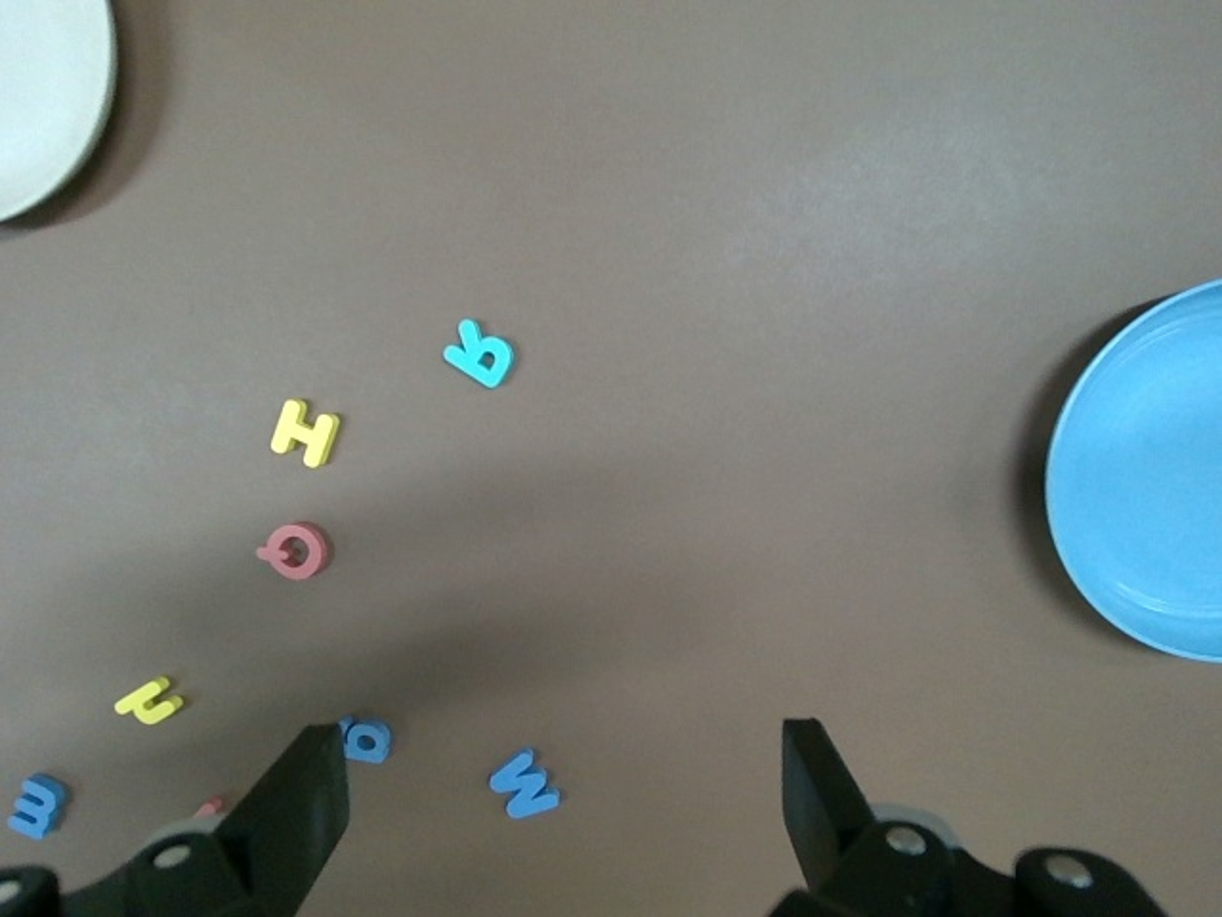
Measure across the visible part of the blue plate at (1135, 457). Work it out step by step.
Actual size ≈ 16.3 cm
Edge pixels: (1134, 321), (1134, 637)
Size in the image = 637 - 321 = 316 px
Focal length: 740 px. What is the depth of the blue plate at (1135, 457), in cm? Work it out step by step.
Distance = focal length × actual size / size in the image = 740 × 16.3 / 316 = 38.2 cm
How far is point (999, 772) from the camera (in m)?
0.42
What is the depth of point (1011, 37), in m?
0.37
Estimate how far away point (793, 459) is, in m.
0.40
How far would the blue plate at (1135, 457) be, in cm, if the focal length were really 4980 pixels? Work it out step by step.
Distance = focal length × actual size / size in the image = 4980 × 16.3 / 316 = 256.9 cm
